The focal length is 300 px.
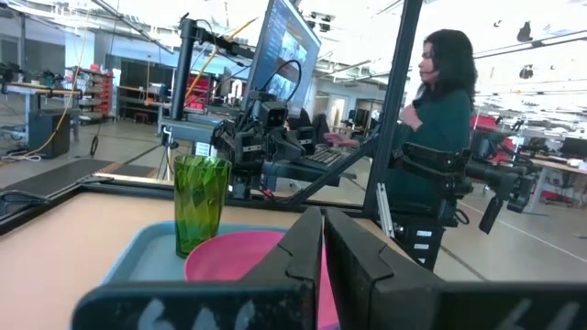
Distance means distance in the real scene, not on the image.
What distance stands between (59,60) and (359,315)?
6.536m

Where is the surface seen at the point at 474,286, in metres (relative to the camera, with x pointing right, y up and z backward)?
(0.021, -0.014, -0.035)

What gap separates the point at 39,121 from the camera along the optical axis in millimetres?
3562

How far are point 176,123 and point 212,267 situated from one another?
84.1 centimetres

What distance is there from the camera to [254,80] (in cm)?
95.4

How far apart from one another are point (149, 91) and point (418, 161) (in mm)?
5350

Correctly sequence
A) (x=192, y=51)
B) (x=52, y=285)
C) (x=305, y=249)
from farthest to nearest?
(x=192, y=51), (x=52, y=285), (x=305, y=249)

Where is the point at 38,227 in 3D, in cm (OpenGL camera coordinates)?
(-42.4, -9.8, -48.2)

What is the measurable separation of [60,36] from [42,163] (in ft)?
9.242

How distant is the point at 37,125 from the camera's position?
355.5 cm

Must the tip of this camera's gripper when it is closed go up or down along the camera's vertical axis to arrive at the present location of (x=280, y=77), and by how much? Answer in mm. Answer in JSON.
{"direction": "up", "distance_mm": 373}

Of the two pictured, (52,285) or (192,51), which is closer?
(52,285)

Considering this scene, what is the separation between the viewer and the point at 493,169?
762 mm

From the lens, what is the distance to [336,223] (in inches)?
3.53

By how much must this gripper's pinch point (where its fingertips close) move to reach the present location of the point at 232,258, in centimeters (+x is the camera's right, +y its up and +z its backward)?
(-11.1, -12.4, -35.8)

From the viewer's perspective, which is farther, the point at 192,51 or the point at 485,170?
the point at 192,51

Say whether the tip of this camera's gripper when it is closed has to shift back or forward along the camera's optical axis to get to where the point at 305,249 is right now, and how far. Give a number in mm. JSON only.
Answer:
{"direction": "back", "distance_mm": 38}

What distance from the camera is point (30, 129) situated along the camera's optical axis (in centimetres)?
351.8

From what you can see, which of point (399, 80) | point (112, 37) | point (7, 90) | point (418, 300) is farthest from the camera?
point (112, 37)

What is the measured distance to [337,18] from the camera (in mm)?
4688

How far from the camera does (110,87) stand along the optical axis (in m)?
5.042

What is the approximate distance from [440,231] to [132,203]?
0.818 metres

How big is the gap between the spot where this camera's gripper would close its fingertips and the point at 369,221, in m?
0.720

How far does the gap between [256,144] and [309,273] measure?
0.550m

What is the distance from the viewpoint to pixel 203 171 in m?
0.453

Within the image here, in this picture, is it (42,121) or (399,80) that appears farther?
(42,121)

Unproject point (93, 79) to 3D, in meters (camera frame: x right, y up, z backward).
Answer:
(-3.410, 1.493, -4.936)
